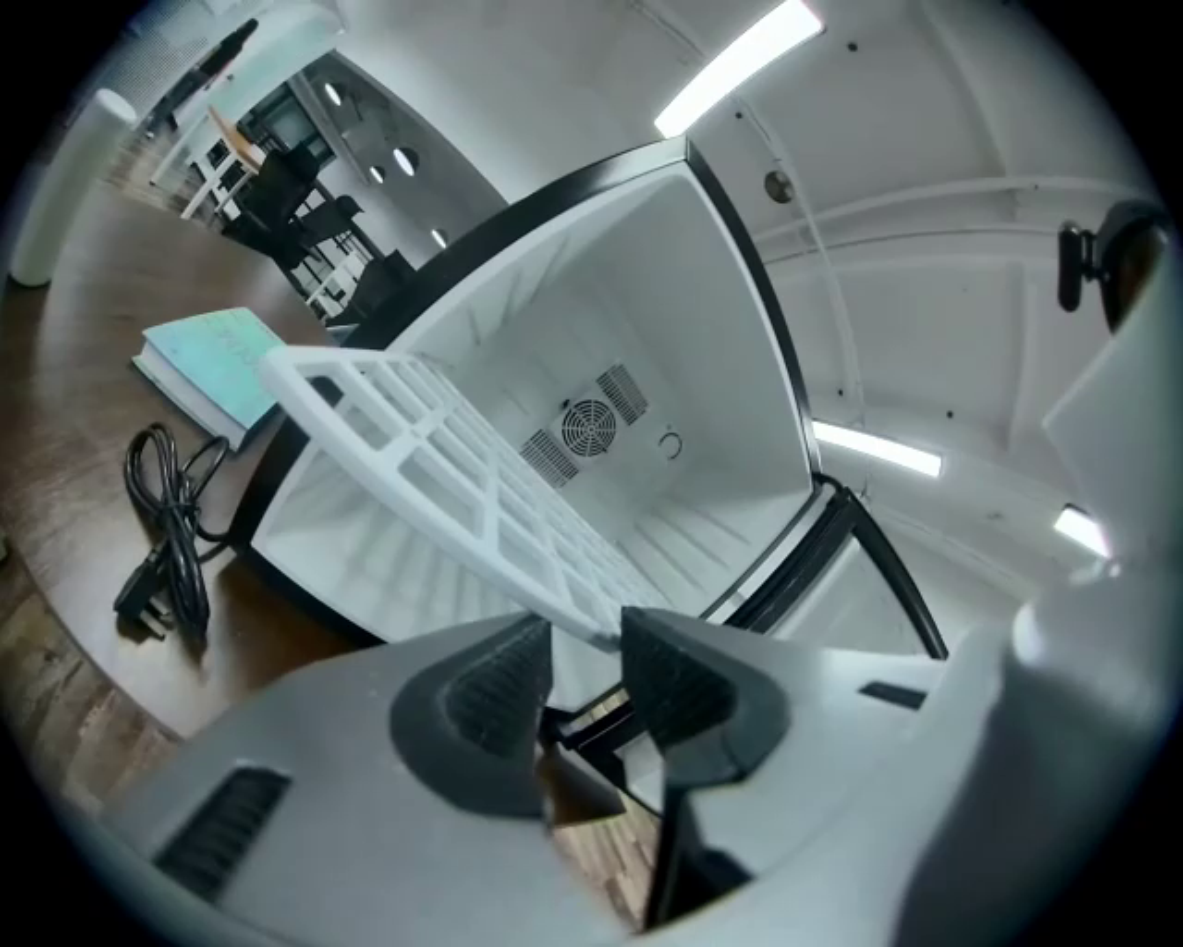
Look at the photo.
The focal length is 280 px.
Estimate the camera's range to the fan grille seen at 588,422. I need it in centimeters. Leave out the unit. 38.3
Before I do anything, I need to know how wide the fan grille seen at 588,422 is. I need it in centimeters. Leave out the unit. 7.5
